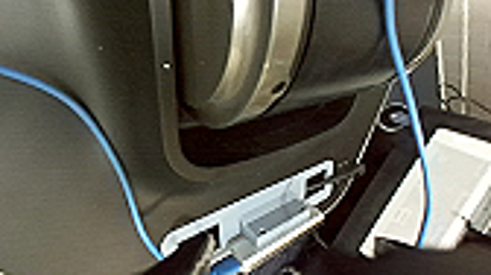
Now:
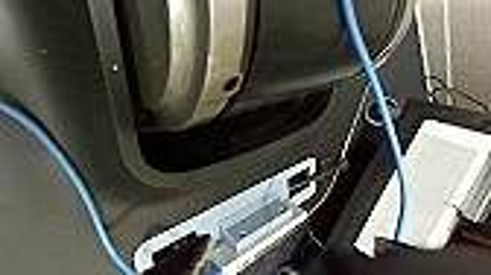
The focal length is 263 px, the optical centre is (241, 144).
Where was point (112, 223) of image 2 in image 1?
[146, 211]
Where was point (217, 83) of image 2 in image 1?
[268, 86]
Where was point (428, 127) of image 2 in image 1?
[440, 136]
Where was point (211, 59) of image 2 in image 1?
[268, 64]
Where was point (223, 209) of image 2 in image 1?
[243, 205]
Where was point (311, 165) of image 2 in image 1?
[328, 168]
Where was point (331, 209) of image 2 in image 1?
[338, 215]
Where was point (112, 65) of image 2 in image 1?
[164, 65]
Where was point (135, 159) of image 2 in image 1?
[176, 152]
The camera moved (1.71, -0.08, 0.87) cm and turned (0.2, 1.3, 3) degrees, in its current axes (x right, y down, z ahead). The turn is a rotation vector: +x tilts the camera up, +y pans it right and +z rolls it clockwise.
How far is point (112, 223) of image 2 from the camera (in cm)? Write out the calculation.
Match in image 1: (146, 211)
Lens distortion: small
Without the rotation = (146, 211) rotated by (-0.2, -1.3, -3) degrees = (143, 218)
Disparity in x = 143 - 112 = 31 px
Pixels from centre = 143 - 241 = -98 px
Depth = (focal length × move right - pixels from centre × move ahead) / disparity = (263 × 1.71 - (-98) × 0.87) / 31 = (449.73 - (-85.26)) / 31 = 534.99 / 31 = 17.3 cm
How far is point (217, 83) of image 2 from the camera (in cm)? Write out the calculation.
Match in image 1: (268, 86)
Lens distortion: small
Without the rotation = (268, 86) rotated by (-0.2, -1.3, -3) degrees = (259, 86)
Disparity in x = 259 - 217 = 42 px
Pixels from centre = 259 - 241 = 18 px
Depth = (focal length × move right - pixels from centre × move ahead) / disparity = (263 × 1.71 - 18 × 0.87) / 42 = (449.73 - 15.66) / 42 = 434.07 / 42 = 10.3 cm
